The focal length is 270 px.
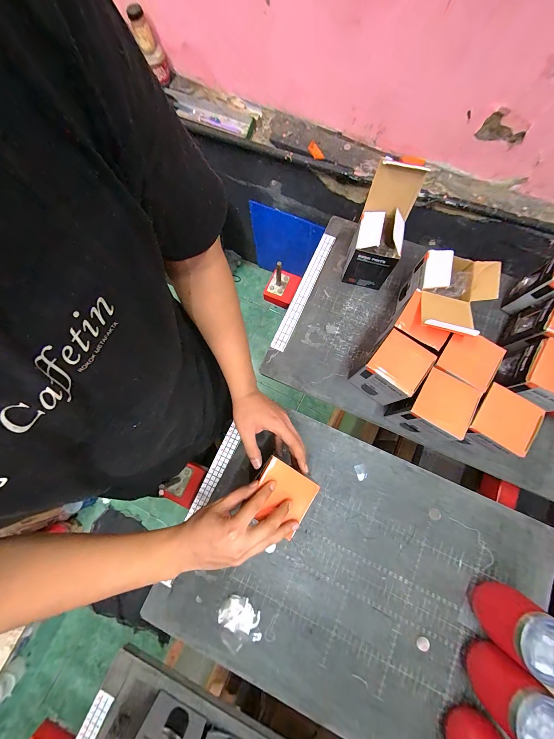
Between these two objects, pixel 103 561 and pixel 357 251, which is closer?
pixel 103 561

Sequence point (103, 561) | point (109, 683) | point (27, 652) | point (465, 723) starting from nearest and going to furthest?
point (103, 561) < point (465, 723) < point (109, 683) < point (27, 652)

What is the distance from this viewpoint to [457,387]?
1.484 ft

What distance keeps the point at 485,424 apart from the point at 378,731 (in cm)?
52.0

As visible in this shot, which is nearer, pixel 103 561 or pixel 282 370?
pixel 103 561

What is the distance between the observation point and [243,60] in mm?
947

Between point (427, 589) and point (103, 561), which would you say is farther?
point (427, 589)

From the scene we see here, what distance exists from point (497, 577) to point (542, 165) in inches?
39.16

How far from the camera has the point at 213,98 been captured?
0.987 meters

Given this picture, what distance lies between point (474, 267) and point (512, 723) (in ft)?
2.252

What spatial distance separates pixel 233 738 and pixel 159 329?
0.649m

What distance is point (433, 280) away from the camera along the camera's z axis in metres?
0.493

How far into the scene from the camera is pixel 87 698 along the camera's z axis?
3.574ft

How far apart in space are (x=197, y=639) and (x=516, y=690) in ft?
1.579

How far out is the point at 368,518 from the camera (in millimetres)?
510

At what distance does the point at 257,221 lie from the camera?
128.2cm

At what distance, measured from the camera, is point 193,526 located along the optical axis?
358mm

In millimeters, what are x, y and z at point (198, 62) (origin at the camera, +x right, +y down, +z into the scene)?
(-275, -1071, 940)

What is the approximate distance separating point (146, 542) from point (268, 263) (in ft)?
4.832

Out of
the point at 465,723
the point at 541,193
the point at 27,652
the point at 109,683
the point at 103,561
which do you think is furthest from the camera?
the point at 27,652

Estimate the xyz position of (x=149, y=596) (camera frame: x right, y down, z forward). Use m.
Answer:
(-0.230, 0.407, 0.484)

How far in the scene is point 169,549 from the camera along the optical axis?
0.339m

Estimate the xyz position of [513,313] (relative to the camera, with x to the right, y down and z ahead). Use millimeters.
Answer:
(511, -120, 584)
